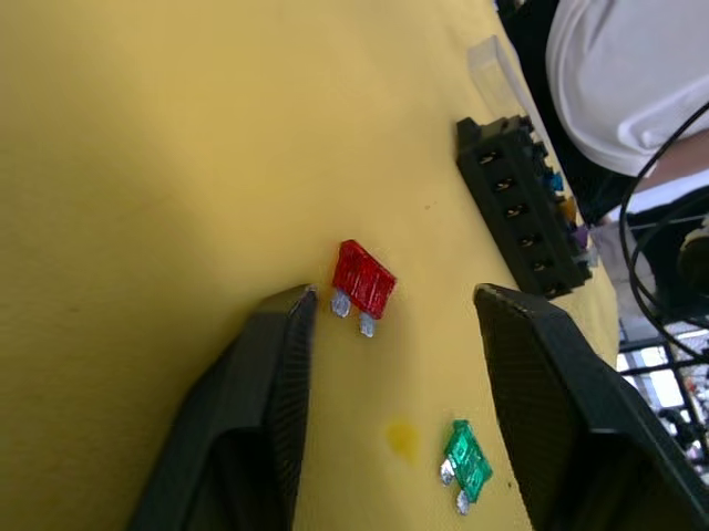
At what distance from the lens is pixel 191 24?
9.7 centimetres

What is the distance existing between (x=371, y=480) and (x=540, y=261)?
0.163m

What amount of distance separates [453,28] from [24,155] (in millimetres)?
293

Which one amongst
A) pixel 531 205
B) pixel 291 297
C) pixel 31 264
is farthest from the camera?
pixel 531 205

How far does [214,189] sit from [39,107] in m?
0.031

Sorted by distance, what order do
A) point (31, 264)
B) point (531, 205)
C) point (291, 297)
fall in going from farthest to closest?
point (531, 205)
point (291, 297)
point (31, 264)

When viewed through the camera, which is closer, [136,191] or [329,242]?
[136,191]

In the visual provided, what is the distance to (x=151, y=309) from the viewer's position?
0.071m

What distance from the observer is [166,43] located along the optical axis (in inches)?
3.54

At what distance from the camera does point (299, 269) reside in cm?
9.8

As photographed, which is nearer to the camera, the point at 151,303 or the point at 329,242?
the point at 151,303

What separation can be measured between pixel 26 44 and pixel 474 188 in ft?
0.598

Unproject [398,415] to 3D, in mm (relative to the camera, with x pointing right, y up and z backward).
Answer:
(11, -38, -109)

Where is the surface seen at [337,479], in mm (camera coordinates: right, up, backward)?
(-3, -43, -86)

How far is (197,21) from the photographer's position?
99mm

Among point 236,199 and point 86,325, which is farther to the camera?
point 236,199

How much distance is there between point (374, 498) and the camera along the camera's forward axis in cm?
9.3

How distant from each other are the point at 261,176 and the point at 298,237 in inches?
0.63

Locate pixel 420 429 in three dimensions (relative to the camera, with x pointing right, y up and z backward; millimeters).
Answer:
(18, -44, -114)

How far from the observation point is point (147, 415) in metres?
0.066

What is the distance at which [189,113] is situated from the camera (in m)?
0.089

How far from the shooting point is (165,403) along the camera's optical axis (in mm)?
68

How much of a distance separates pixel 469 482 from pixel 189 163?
0.356 feet
